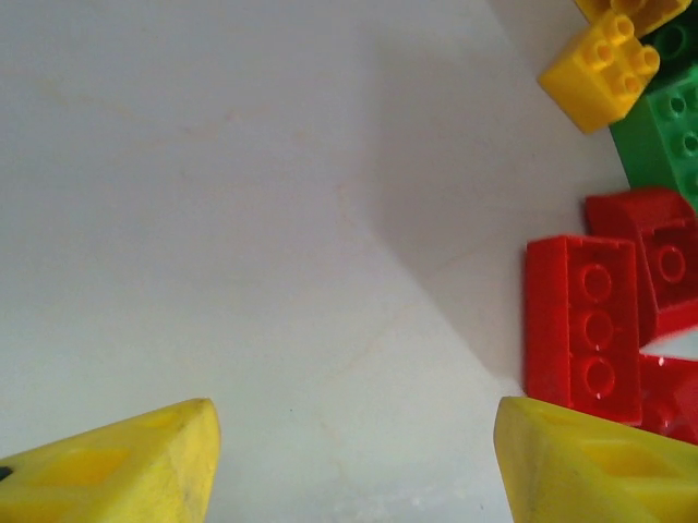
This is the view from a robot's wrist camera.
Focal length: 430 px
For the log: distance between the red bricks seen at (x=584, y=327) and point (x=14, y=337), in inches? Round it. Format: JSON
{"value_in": 7}

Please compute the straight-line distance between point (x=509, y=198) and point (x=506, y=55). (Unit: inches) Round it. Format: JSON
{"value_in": 2}

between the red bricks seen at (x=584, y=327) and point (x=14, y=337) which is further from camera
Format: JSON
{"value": "red bricks seen at (x=584, y=327)"}

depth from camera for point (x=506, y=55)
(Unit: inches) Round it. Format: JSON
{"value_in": 7}

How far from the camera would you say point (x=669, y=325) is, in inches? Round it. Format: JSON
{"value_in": 6}

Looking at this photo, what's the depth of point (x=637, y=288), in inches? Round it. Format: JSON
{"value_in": 6}

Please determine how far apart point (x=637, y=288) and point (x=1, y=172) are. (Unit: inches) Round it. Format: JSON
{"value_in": 8}

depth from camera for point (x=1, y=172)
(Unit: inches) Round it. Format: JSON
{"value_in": 5}

